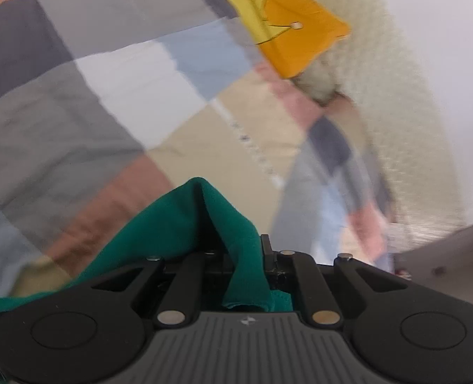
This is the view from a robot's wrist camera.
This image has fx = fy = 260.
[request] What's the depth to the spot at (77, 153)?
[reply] 249 mm from the camera.
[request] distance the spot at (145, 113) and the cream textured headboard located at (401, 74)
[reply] I get 1005 mm.
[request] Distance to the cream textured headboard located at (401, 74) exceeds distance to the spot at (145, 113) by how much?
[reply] 494 mm behind.
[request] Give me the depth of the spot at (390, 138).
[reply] It's about 991 mm away.
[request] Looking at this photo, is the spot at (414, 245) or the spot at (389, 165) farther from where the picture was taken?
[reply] The spot at (414, 245).
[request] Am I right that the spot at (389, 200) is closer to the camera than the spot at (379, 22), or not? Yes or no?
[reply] No
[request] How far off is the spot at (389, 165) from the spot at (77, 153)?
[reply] Estimated: 1193 mm.
